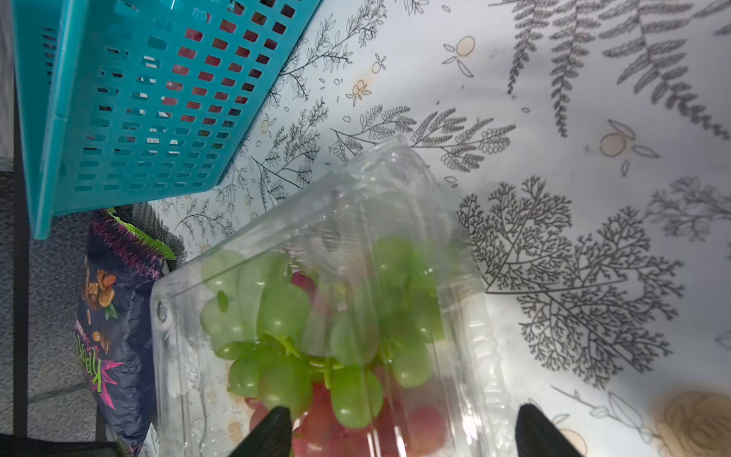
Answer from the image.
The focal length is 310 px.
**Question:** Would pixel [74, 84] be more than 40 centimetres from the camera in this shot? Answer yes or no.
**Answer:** no

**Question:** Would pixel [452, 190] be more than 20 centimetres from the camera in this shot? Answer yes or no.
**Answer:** no

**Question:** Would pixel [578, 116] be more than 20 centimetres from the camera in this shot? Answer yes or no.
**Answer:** no

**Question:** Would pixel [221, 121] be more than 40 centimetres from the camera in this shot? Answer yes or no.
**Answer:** no

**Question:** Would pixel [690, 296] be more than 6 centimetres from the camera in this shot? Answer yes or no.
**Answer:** yes

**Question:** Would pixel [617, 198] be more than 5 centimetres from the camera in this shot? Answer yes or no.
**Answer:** yes

